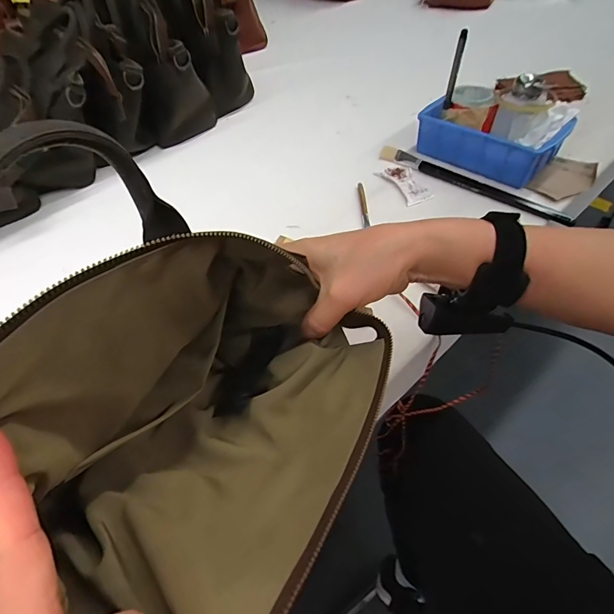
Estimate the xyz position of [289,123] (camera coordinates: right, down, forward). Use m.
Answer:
(-0.034, -0.352, 0.753)

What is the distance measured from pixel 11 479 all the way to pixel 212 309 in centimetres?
15.2

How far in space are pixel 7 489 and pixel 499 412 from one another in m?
0.61

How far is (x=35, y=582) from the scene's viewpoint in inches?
5.18

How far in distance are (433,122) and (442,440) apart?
1.601 feet

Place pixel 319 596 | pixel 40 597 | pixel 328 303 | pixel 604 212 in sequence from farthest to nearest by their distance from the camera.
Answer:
1. pixel 604 212
2. pixel 319 596
3. pixel 328 303
4. pixel 40 597

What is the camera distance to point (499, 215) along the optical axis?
27.3cm

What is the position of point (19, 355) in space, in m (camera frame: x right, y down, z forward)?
(-0.115, 0.019, 0.157)

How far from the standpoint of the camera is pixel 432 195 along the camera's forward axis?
0.57m

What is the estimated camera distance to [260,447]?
0.907 ft

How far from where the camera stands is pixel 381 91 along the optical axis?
30.58 inches

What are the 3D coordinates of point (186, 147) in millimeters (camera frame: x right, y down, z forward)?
(-219, -291, 713)

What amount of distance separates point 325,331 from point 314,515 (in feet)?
0.41

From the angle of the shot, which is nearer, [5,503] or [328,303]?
[5,503]

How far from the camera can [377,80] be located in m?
0.82

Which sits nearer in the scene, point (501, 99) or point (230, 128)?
point (501, 99)

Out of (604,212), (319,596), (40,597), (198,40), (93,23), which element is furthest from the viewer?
(604,212)

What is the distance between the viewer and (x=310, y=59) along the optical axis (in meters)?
0.96

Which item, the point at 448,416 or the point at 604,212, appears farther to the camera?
the point at 604,212

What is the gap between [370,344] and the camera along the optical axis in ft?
0.96

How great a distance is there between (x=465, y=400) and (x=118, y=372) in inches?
21.86

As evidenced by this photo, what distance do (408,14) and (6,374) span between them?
4.431ft

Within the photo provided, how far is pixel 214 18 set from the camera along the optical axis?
645 mm
